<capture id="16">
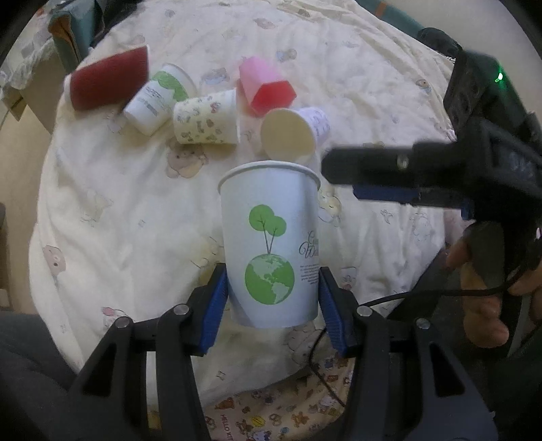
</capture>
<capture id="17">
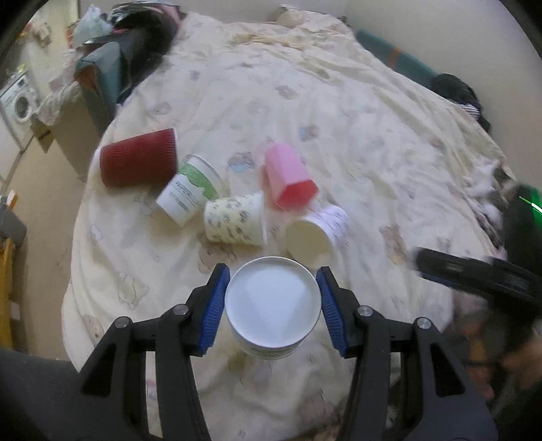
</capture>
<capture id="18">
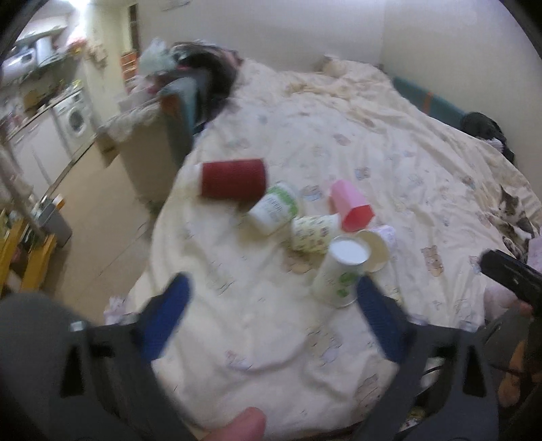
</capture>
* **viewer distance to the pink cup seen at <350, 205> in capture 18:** 347 mm
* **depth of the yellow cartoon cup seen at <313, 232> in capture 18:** 308 mm
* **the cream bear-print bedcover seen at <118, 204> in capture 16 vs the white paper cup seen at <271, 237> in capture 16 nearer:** The white paper cup
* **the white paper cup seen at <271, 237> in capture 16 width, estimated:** 50 mm
